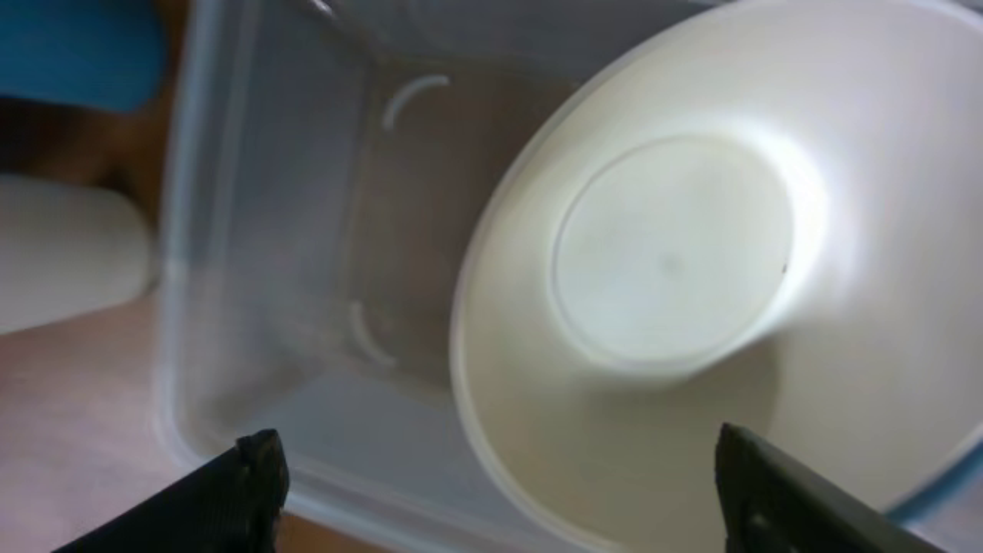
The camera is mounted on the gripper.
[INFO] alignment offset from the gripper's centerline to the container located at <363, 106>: 6.3 centimeters to the left, then 4.4 centimeters up
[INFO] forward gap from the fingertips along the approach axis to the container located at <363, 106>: 19.0 centimeters
